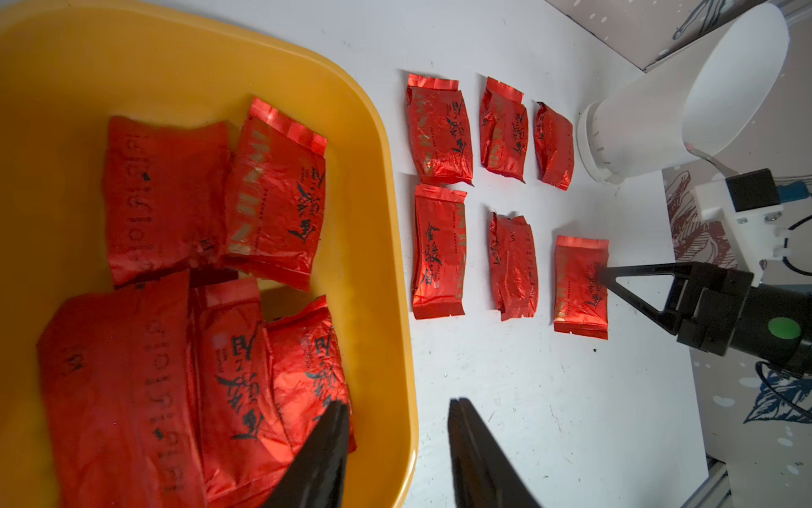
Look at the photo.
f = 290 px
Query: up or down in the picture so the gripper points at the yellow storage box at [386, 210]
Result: up
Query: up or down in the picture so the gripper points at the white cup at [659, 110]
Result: up
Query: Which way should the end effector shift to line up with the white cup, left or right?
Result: right
